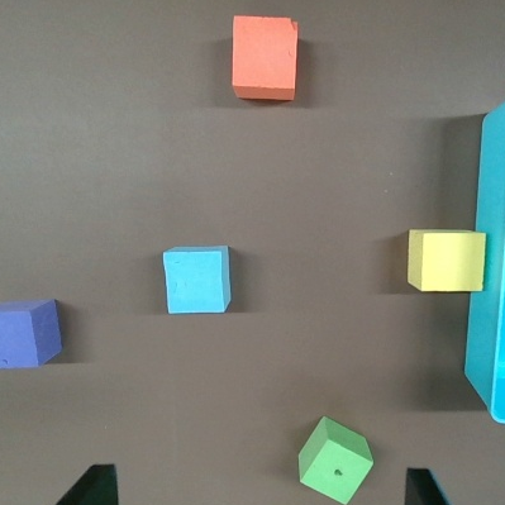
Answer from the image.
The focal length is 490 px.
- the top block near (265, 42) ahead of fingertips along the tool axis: 32 cm.
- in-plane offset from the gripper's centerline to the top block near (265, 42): Left 2 cm, up 26 cm.
